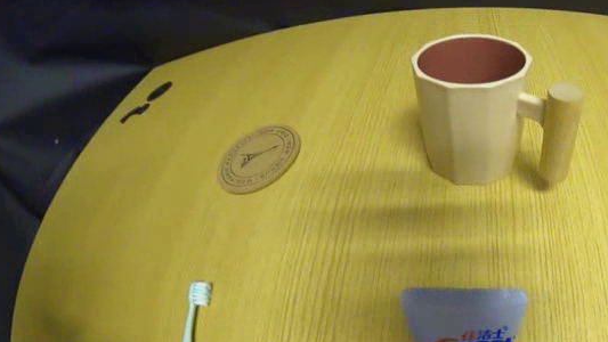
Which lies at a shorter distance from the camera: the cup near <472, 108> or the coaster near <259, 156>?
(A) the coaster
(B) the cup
(B)
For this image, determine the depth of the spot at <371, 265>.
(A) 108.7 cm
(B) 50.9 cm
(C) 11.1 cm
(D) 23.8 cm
(D)
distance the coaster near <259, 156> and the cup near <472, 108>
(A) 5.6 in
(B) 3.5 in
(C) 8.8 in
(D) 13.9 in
(C)
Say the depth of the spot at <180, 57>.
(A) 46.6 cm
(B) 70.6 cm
(B)
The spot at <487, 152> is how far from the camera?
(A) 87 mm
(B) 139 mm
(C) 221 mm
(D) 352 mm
(C)
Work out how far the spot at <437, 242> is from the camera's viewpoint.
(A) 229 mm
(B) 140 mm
(A)
